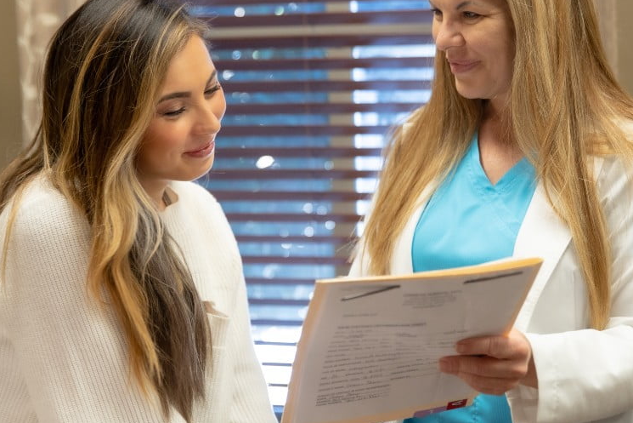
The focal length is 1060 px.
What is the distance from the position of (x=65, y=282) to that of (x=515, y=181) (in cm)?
68

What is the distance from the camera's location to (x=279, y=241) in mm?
3086

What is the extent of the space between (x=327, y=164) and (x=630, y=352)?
1.70 meters

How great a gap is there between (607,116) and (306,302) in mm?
1585

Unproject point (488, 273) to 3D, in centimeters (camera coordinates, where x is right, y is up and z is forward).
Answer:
(20, -7, 121)

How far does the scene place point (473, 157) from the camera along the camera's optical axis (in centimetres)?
168

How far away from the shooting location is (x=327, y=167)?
303cm

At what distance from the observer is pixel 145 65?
146cm

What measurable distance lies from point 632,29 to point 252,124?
1.12 meters

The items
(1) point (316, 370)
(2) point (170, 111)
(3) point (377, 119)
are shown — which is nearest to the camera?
(1) point (316, 370)

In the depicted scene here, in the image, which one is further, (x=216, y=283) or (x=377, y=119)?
(x=377, y=119)

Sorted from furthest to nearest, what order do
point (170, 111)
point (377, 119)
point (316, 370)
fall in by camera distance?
point (377, 119)
point (170, 111)
point (316, 370)

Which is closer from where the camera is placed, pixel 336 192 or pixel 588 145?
pixel 588 145

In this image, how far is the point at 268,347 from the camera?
122 inches

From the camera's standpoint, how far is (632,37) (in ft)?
8.36

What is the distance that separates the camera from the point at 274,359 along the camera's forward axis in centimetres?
307

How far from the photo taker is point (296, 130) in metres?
3.06

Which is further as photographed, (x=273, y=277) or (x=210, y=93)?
(x=273, y=277)

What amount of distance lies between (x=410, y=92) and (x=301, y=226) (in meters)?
0.50

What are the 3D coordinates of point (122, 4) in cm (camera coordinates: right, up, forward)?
(-27, 28, 150)

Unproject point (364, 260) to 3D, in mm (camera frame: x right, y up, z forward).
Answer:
(79, -80, 1726)

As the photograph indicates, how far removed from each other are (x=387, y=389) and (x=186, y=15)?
24.1 inches

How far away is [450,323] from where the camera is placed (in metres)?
1.28
